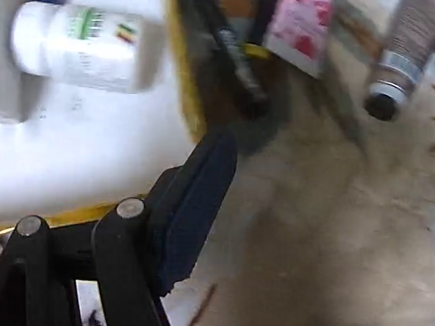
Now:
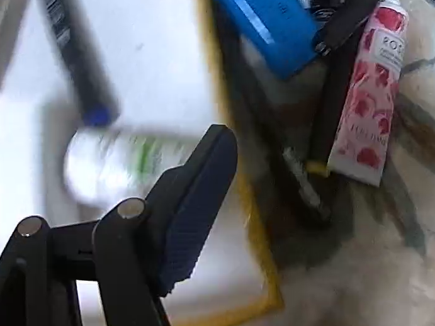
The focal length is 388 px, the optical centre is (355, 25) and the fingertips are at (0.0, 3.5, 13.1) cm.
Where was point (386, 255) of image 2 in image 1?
[326, 150]
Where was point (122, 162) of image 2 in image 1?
[65, 29]
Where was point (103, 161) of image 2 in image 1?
[47, 29]
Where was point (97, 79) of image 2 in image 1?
out of view
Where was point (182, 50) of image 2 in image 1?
out of view
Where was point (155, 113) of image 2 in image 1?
out of view
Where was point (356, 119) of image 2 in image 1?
[293, 5]
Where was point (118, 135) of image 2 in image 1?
[63, 5]
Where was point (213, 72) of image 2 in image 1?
out of view
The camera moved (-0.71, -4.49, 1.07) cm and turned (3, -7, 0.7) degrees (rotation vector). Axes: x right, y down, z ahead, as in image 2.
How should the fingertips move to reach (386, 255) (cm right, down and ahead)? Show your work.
In image 1: (326, 150)
Lens distortion: too large to triangulate
Depth: about 17.1 cm
Right of the camera: about 1.6 cm
Down from the camera: about 11.6 cm
From the fingertips = (right, down, depth) - fingertips = (1.6, 11.6, 17.1) - (0.0, 3.5, 13.1) = (1.6, 8.1, 4.0) cm
Would closing now pinch that exact spot? no
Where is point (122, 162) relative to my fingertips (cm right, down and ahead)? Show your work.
In image 1: (65, 29)
Lens distortion: too large to triangulate
Depth: about 12.1 cm
Right of the camera: about -8.8 cm
Down from the camera: about 5.2 cm
From the fingertips = (right, down, depth) - fingertips = (-8.8, 5.2, 12.1) - (0.0, 3.5, 13.1) = (-8.8, 1.7, -1.0) cm
Would closing now pinch that exact spot? no
